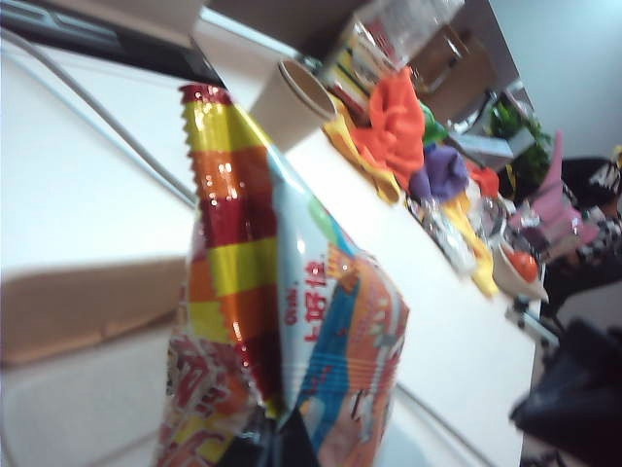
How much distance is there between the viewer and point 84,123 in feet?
1.102

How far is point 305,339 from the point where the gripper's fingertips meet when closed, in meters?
0.017

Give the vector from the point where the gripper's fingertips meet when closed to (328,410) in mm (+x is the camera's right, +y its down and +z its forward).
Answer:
(11, 5, 12)

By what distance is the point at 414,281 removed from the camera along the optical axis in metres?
0.623

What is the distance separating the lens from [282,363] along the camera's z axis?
0.098 m

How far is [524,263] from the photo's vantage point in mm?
949

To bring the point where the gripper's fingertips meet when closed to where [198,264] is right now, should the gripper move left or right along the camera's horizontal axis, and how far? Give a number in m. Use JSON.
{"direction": "left", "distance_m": 0.019}

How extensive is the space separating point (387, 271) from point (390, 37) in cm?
42.2

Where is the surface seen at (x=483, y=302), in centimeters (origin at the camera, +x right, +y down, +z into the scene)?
(29.6, 12.1, 79.7)

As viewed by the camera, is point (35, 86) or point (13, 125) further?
point (35, 86)

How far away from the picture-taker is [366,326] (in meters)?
0.117

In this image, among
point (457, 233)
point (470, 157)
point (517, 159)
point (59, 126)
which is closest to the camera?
point (59, 126)

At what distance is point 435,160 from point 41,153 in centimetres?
69.2

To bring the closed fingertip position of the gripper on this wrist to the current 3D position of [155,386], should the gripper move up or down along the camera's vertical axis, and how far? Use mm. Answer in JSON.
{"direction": "down", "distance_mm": 49}

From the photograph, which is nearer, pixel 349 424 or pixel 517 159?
pixel 349 424

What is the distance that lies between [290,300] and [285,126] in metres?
0.374

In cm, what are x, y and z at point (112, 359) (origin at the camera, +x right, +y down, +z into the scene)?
(-11.4, 6.9, 24.4)

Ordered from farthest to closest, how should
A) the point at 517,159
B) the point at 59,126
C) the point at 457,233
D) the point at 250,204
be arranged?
the point at 517,159 → the point at 457,233 → the point at 59,126 → the point at 250,204

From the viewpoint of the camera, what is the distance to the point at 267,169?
0.105 meters

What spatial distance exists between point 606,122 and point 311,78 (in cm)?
351.0

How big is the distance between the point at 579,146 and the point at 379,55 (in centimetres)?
319.7

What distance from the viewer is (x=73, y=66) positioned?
1.200ft

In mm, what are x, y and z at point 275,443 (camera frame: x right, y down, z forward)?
(-8, 38, 81)

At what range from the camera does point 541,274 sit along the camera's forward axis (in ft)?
3.750

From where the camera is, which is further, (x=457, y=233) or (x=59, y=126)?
(x=457, y=233)

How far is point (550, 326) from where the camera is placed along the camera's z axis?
294 millimetres

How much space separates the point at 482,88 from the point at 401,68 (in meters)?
0.585
